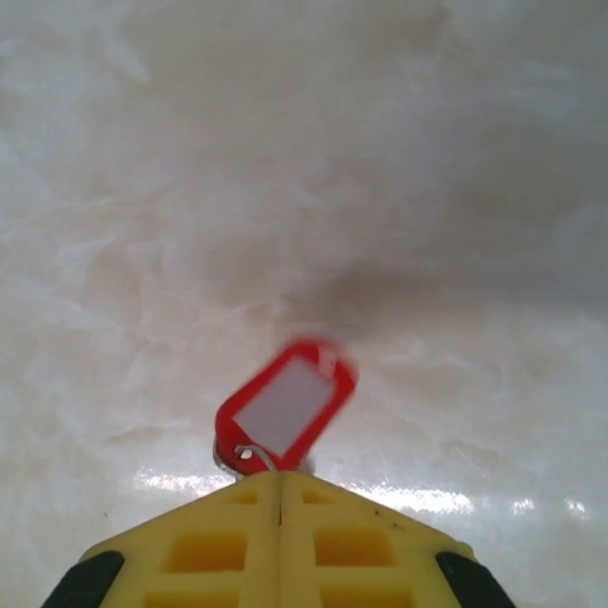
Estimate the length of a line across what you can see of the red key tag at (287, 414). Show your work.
Physical size ≈ 2.1 cm
Edges: (252, 379), (314, 441)
Size in pixels = √((314 - 252)² + (441 - 379)²) = 88 px
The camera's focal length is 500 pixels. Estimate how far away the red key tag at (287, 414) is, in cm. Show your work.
Depth = focal length × physical size / size in pixels = 500 × 2.1 / 88 = 11.9 cm
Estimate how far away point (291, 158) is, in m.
0.14
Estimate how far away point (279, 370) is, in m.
0.12
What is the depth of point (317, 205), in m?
0.14
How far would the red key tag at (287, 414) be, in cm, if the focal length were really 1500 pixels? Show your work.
Depth = focal length × physical size / size in pixels = 1500 × 2.1 / 88 = 35.8 cm
